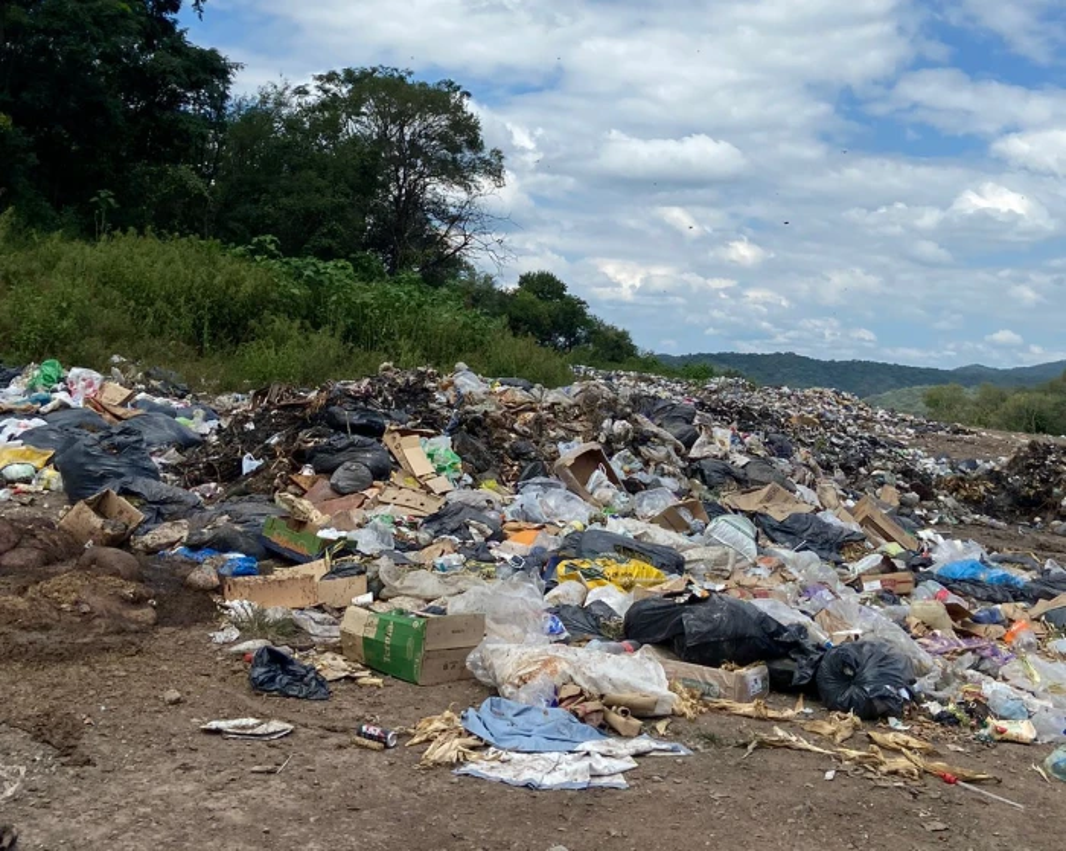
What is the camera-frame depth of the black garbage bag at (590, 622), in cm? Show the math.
Opposite edges: (559, 619), (622, 619)
Physical size parallel to the image plane: about 30.7 cm
Size in pixels = 622 - 559 = 63 px
Focal length: about 1030 px
Depth = focal length * physical size / size in pixels = 1030 * 30.7 / 63 = 501.9 cm
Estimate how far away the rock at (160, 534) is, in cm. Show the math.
Opposite edges: (132, 545), (188, 529)
Physical size parallel to the image plane: about 32.3 cm
Size in pixels = sqrt((188 - 132)^2 + (545 - 529)^2) = 58 px
Depth = focal length * physical size / size in pixels = 1030 * 32.3 / 58 = 573.6 cm
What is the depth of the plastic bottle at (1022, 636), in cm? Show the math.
Opposite edges: (1002, 639), (1038, 639)
Physical size parallel to the image plane: about 19.7 cm
Size in pixels = 1038 - 1002 = 36 px
Depth = focal length * physical size / size in pixels = 1030 * 19.7 / 36 = 563.6 cm
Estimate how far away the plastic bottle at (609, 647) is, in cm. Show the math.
Opposite edges: (585, 645), (639, 648)
Physical size parallel to the image plane: about 24.4 cm
Size in pixels = sqrt((639 - 585)^2 + (648 - 645)^2) = 54 px
Depth = focal length * physical size / size in pixels = 1030 * 24.4 / 54 = 465.4 cm
